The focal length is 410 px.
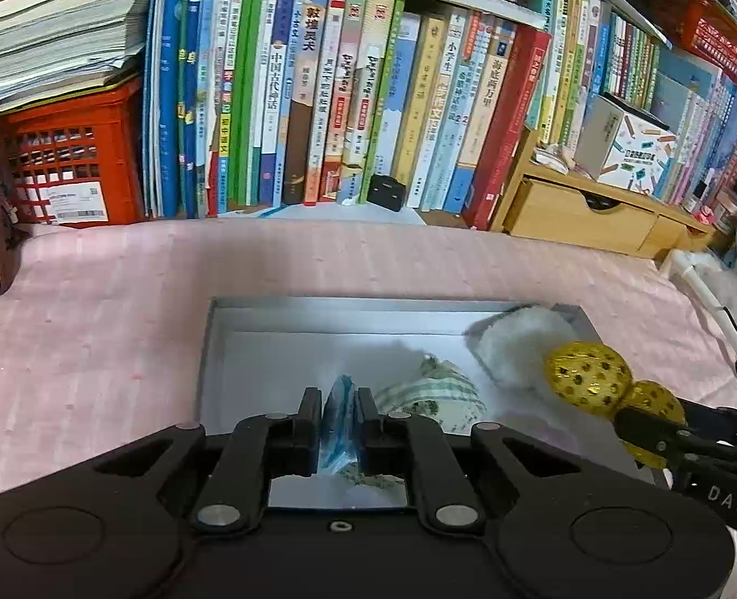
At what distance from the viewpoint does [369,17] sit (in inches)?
11.34

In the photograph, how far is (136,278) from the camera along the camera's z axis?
0.281 metres

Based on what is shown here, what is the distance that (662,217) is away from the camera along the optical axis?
44.8 centimetres

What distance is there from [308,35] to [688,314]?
21.77 inches

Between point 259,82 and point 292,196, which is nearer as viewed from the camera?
point 259,82

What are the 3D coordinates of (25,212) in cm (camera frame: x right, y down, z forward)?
(-32.5, -8.4, 27.8)

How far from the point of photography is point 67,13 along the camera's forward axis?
0.172m

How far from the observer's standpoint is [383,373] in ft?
0.876

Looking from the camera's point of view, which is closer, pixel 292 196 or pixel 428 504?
pixel 428 504

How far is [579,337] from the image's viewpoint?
1.022 feet

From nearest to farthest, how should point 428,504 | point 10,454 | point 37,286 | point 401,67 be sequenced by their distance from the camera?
1. point 428,504
2. point 10,454
3. point 37,286
4. point 401,67

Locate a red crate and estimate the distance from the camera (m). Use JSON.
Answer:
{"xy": [66, 169], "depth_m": 0.267}

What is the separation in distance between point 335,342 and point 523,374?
5.29 inches

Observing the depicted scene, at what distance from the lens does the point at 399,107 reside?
36.7cm

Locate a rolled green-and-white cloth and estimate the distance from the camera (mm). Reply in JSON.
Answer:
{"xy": [425, 398], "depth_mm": 199}

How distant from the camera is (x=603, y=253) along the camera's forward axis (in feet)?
1.519

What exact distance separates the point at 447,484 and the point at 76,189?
37.0 centimetres

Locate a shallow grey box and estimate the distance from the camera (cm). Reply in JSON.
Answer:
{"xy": [370, 305], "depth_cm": 27.8}

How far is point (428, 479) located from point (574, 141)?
0.494 m

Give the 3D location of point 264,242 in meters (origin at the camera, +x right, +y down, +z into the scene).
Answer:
(-0.091, -0.051, 0.347)

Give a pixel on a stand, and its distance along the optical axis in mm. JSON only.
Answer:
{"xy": [11, 220], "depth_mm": 253}

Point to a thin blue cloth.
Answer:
(341, 425)
